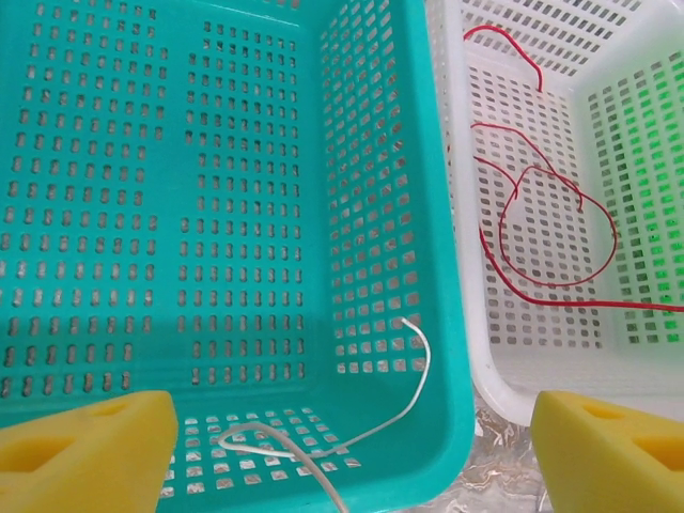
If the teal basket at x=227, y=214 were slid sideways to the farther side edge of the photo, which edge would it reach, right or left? Right.
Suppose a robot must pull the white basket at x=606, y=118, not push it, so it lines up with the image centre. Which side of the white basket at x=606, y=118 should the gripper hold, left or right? Left.
